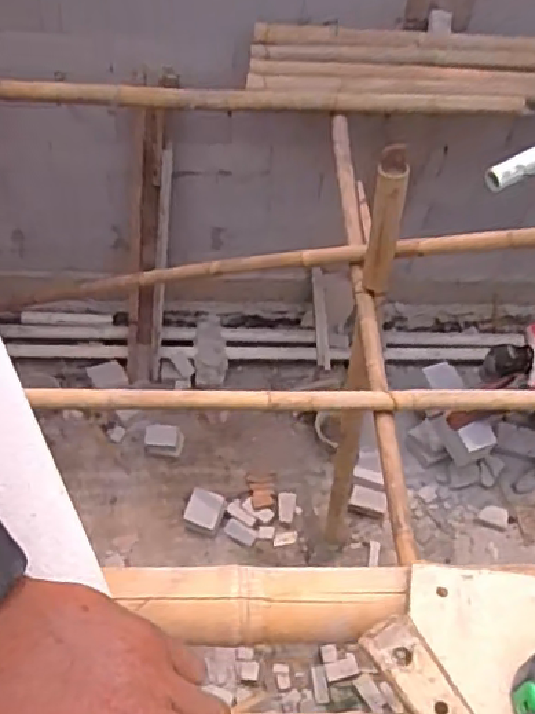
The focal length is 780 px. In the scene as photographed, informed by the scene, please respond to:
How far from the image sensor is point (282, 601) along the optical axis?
1.830 feet

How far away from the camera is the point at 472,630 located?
1.773 ft

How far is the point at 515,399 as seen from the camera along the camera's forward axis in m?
2.51

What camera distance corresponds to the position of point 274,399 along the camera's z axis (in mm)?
2568

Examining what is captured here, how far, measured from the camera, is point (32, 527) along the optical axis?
0.37 meters

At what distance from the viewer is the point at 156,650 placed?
31.9cm

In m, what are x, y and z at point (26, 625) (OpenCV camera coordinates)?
(-0.098, 0.110, 0.301)

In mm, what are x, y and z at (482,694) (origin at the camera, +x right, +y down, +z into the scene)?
(148, 233, 513)

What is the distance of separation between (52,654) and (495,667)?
1.160 ft

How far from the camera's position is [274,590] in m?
0.56

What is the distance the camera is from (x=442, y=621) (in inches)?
21.35

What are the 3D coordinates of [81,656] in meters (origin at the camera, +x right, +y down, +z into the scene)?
(-0.075, 0.122, 0.298)

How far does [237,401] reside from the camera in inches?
99.47
